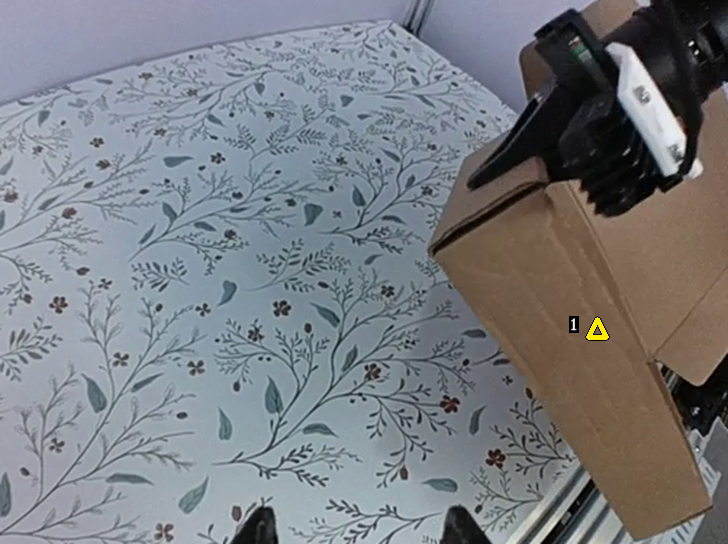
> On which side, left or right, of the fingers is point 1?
right
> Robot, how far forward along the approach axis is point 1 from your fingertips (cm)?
12.3
